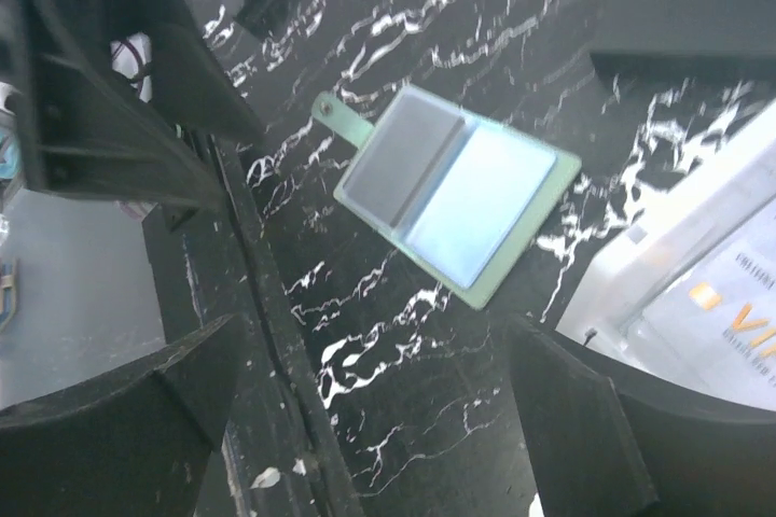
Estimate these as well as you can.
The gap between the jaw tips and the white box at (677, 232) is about twelve centimetres.
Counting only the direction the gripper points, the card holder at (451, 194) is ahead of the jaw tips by fifteen centimetres.
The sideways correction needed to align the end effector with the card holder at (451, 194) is six centimetres to the right.
